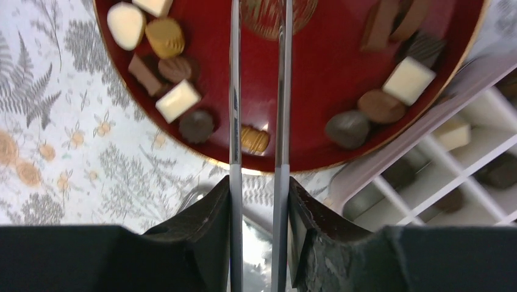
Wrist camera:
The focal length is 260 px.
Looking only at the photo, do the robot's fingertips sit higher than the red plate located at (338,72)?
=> no
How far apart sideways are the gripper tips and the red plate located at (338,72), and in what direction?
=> right by 6.7 cm
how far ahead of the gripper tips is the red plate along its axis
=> ~11.3 cm
